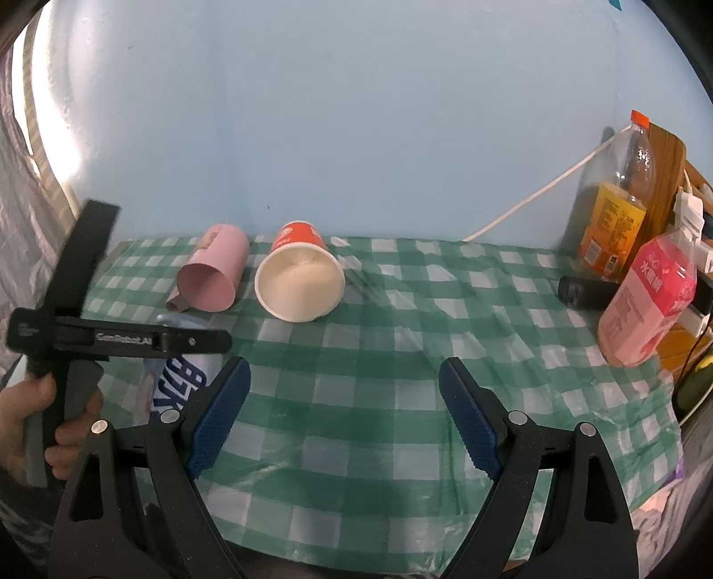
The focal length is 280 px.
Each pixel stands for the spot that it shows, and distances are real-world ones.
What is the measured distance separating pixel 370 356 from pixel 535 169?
32.5 centimetres

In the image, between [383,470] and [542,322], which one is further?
[542,322]

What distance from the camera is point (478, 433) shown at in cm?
7.0

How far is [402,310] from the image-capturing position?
286mm

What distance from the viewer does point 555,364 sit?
0.212 m

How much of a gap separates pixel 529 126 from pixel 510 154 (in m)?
0.052

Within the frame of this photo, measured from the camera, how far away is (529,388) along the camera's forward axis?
0.653ft

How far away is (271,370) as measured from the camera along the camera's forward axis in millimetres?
239

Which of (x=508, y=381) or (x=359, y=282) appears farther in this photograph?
(x=359, y=282)

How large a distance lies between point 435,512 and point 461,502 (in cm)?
2.1

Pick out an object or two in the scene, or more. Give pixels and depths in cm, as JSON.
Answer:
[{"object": "checked worktop", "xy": [357, 356], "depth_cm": 24.7}]

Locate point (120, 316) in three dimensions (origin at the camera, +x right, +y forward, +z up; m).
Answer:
(-0.334, 0.292, -0.037)

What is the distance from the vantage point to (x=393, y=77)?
0.794 ft

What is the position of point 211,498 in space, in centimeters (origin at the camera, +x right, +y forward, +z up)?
(-10.8, 14.6, -16.3)

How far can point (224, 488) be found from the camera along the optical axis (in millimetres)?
154

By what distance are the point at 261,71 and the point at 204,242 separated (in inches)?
9.05

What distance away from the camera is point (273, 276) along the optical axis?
0.263 m

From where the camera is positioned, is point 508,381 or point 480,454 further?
point 508,381
